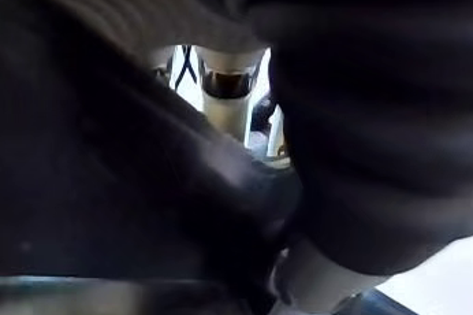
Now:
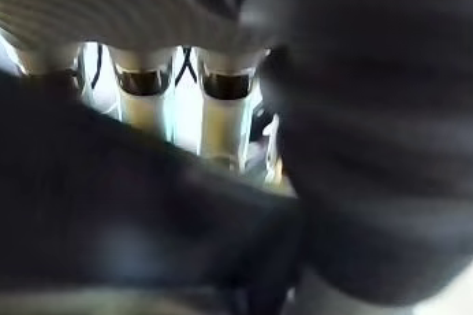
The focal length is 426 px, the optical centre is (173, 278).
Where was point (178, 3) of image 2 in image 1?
on the gripper
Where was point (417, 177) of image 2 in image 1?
on the gripper
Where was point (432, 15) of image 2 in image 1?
on the gripper
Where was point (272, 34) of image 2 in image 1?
on the gripper
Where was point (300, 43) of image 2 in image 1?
on the gripper
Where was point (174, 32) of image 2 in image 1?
on the gripper
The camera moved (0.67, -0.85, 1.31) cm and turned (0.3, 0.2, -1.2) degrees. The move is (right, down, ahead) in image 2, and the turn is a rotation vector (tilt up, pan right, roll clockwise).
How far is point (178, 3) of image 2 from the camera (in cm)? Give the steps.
Same point in image 1: it moves with the camera, so can't triangulate
Depth: about 7.5 cm
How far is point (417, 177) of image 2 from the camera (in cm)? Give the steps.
Same point in image 1: it moves with the camera, so can't triangulate
Depth: about 6.4 cm
